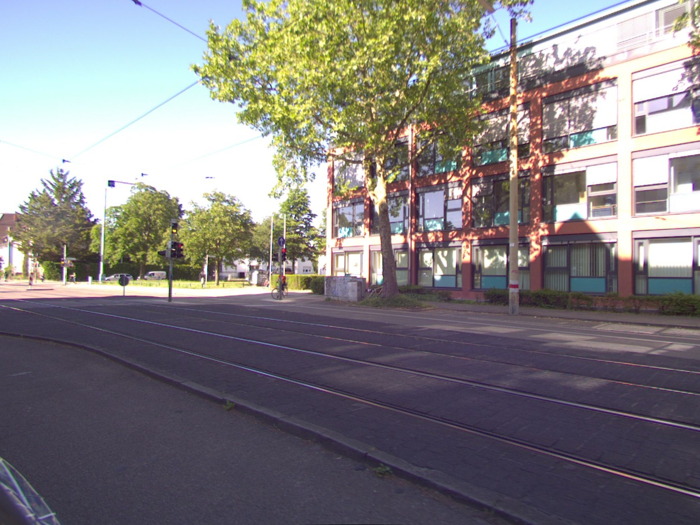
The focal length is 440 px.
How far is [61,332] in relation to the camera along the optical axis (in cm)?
1036

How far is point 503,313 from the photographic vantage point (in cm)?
1760

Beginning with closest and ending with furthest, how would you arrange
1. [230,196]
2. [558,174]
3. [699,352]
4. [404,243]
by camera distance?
[699,352] → [558,174] → [404,243] → [230,196]

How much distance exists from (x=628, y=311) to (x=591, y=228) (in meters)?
3.97

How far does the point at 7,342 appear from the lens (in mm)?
9298

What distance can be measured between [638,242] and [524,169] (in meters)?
5.90

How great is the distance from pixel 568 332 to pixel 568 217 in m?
9.16

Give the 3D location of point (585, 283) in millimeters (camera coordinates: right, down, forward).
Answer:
(10438, 915, 19156)

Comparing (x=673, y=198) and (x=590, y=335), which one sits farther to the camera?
(x=673, y=198)

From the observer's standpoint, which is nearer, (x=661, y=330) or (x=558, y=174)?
(x=661, y=330)

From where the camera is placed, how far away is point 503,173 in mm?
21797

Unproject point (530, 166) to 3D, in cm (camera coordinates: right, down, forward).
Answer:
(868, -448, 2079)

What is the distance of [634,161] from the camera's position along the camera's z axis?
58.3 ft

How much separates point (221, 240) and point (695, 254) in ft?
112

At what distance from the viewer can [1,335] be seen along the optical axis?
9.97 m

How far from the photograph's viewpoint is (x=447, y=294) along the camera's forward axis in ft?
72.7

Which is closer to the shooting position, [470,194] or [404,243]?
[470,194]

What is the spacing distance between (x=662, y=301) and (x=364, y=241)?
17.0 meters

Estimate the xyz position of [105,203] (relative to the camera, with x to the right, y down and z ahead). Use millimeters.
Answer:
(-30442, -7170, 54938)

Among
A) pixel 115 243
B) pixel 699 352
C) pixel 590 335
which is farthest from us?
pixel 115 243

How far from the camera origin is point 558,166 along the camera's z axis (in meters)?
19.9

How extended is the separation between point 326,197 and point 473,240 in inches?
489

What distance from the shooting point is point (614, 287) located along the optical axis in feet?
61.0
